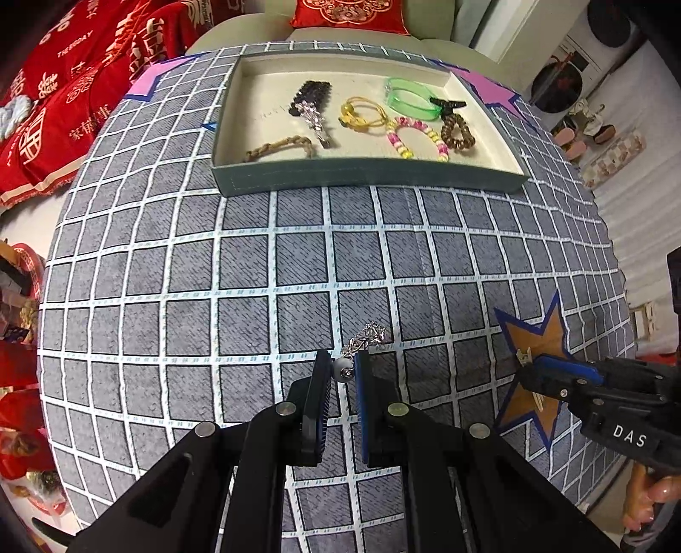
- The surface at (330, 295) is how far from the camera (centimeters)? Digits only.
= 17.1
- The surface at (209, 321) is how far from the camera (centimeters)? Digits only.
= 15.4
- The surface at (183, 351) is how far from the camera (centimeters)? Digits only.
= 14.6
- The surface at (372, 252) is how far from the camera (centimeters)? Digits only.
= 18.5
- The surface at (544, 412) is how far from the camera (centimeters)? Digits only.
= 17.1
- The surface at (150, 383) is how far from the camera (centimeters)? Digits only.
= 13.4
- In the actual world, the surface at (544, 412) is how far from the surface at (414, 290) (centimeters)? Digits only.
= 17.7
